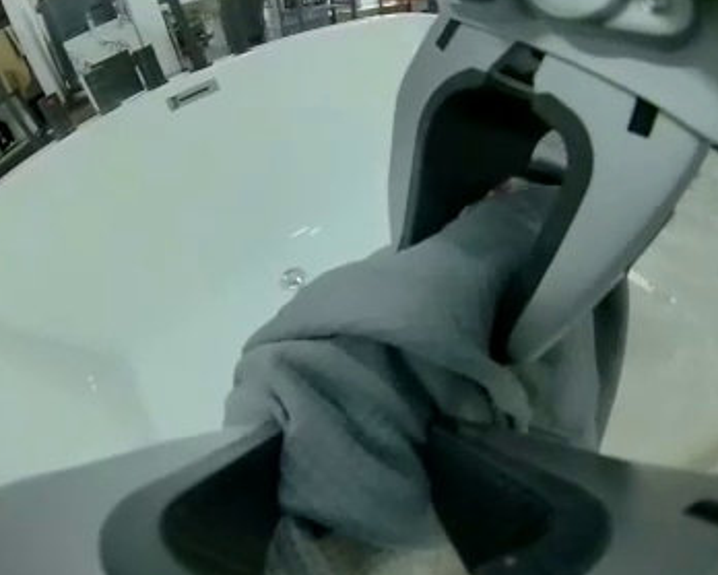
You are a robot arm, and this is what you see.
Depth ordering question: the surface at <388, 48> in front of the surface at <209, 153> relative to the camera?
No
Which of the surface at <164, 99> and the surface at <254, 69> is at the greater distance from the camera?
The surface at <254, 69>
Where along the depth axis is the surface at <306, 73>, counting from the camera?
0.620 metres
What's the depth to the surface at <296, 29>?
2.399 metres
